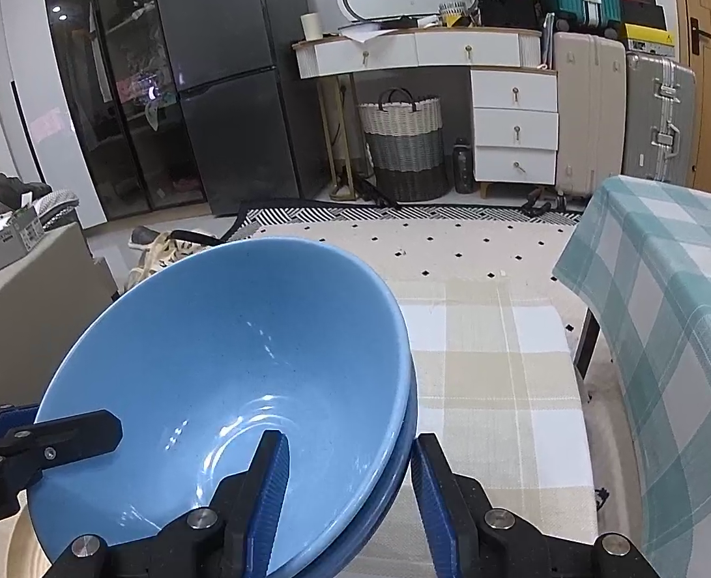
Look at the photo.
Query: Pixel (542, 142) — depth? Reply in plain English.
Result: Seen from the camera, pixel (542, 142) lies at a depth of 54.3 in.
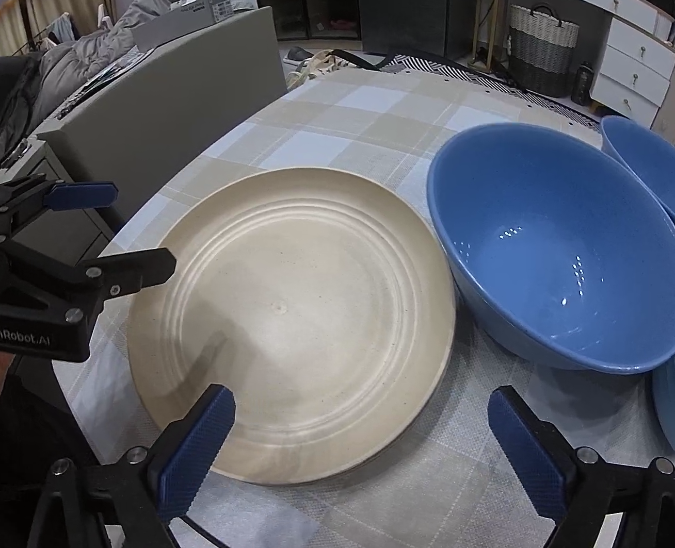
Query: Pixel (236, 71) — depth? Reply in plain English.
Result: Seen from the camera, pixel (236, 71) lies at a depth of 18.0 in.
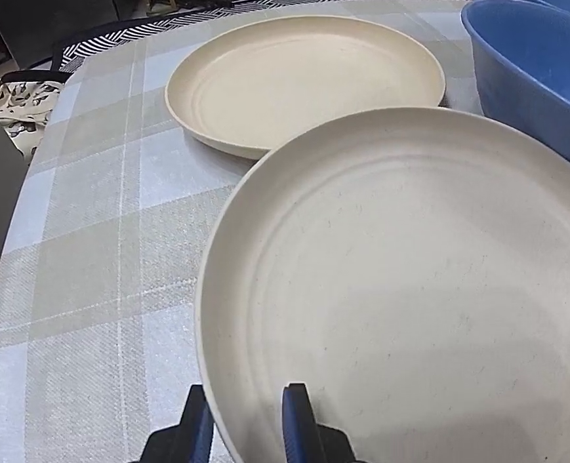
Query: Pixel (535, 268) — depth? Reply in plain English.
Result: Seen from the camera, pixel (535, 268) lies at a depth of 6.1 in.
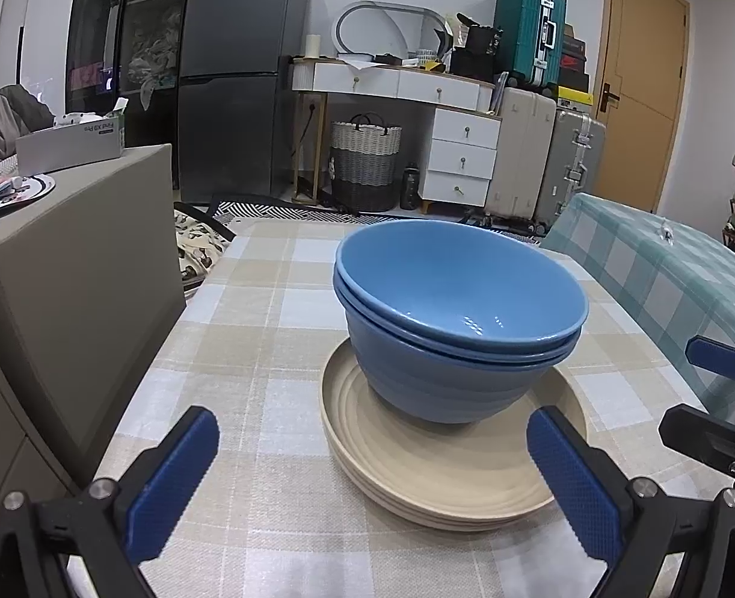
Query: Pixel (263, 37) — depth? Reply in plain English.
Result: Seen from the camera, pixel (263, 37) lies at a depth of 50.4 in.
